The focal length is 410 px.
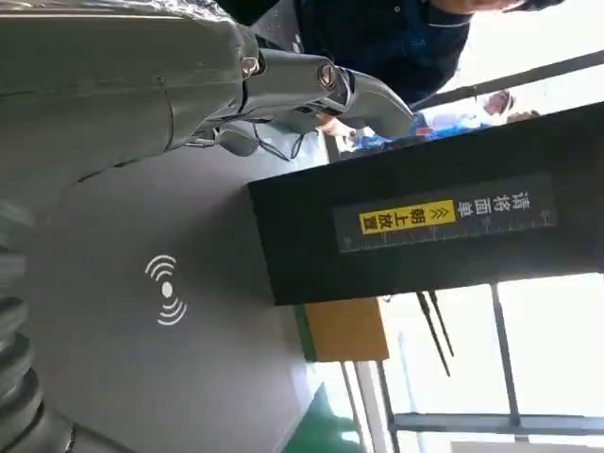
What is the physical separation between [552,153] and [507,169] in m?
0.038

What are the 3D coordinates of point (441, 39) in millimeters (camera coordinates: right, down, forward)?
(332, -447, 954)

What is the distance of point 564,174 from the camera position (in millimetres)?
341

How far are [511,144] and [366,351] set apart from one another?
36.9 centimetres

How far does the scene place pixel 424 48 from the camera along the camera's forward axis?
3.168 ft

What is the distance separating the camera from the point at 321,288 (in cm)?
44.6

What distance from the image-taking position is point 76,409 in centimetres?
22.7

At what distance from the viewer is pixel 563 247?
0.348 meters

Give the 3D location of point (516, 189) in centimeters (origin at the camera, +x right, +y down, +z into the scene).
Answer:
(19.1, -3.3, 35.5)

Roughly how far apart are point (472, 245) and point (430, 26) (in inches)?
29.97

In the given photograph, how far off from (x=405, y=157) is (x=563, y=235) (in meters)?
0.156

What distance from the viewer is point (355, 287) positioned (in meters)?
0.430

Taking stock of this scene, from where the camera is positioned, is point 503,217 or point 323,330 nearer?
point 503,217

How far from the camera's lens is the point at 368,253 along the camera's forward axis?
0.418 m

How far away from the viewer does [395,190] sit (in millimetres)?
397

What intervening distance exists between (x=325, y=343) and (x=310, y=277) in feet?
0.676

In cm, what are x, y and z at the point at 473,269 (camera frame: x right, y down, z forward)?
(16.3, 4.1, 38.0)

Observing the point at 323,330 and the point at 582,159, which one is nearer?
the point at 582,159

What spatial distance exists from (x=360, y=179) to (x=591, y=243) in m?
0.211

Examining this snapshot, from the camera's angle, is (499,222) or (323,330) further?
(323,330)

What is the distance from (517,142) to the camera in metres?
0.350
